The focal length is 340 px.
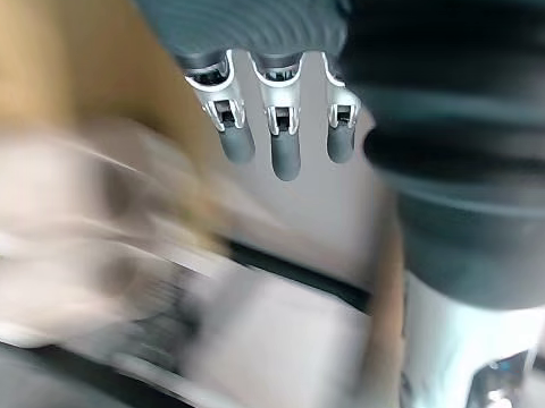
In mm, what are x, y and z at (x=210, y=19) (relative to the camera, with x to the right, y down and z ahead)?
(-11, -34, 66)

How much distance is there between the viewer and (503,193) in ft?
0.146

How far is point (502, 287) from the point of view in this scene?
0.051 m

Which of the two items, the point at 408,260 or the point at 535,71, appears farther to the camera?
the point at 408,260

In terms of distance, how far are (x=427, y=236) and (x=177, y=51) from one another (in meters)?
0.064

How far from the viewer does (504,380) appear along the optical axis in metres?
0.061

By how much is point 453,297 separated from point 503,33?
0.133 feet

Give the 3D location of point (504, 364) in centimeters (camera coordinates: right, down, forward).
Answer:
(4.3, 3.0, 5.9)

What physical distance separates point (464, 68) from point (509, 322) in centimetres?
4.2

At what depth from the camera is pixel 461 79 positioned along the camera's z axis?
0.043 meters

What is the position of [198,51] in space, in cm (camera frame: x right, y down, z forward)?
(-1.5, -3.2, 7.6)

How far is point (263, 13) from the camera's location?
6.3 centimetres

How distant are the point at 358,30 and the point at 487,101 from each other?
0.073 feet

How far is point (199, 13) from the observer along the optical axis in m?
0.064

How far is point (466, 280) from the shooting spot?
0.175ft

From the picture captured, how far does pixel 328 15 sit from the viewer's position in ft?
0.197

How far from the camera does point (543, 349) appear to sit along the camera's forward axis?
16.43 inches

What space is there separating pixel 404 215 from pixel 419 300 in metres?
0.017

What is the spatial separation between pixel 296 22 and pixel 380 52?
0.021 m
